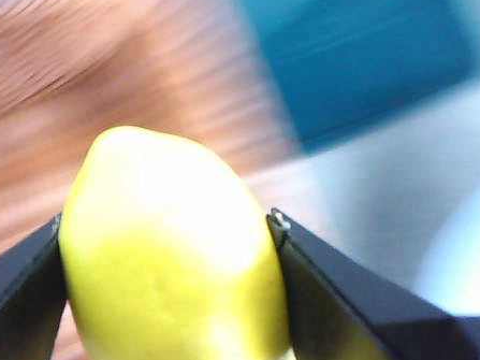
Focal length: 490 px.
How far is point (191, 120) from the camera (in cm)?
26.5
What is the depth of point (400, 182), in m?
0.330
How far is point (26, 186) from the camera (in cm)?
27.1
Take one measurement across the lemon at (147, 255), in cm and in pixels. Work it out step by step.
Physical size ≈ 4.8 cm
Endpoints: (61, 255), (276, 255)
Apparent size = 276 − 61 = 215 px
